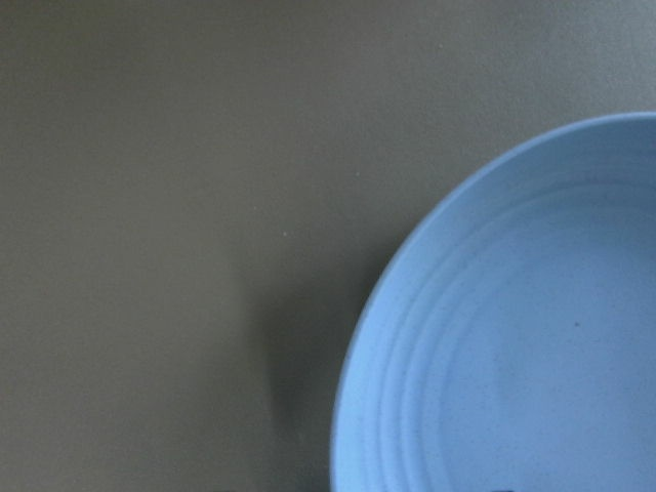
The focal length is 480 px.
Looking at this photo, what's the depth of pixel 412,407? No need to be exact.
18 cm
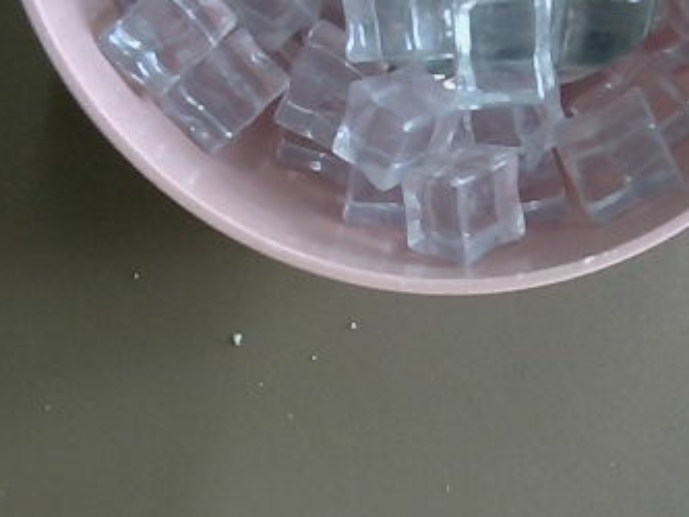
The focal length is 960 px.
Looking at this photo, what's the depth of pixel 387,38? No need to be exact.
23 cm
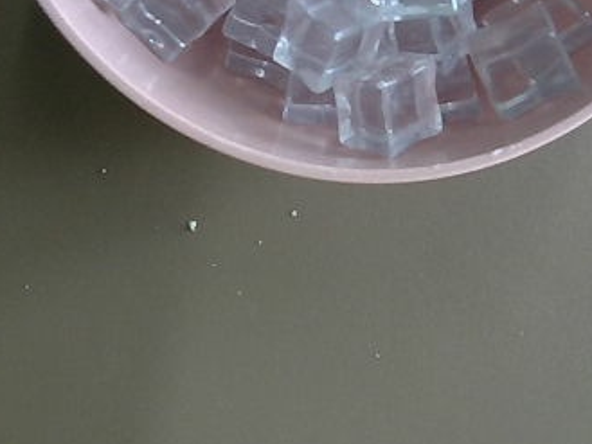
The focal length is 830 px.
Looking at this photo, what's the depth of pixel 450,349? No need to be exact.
31 cm
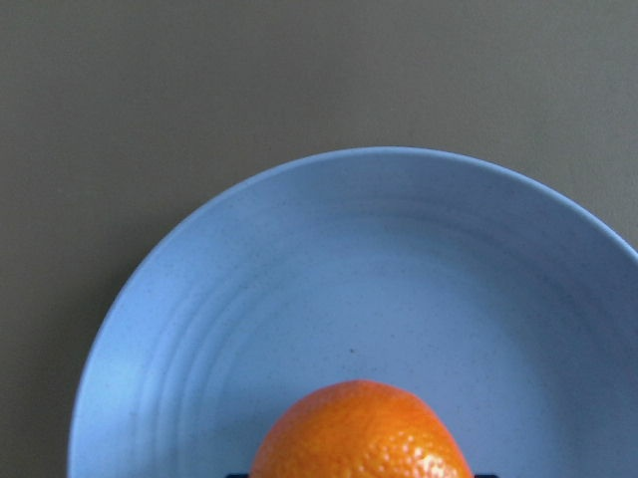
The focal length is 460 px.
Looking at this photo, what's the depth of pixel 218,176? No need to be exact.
20 cm
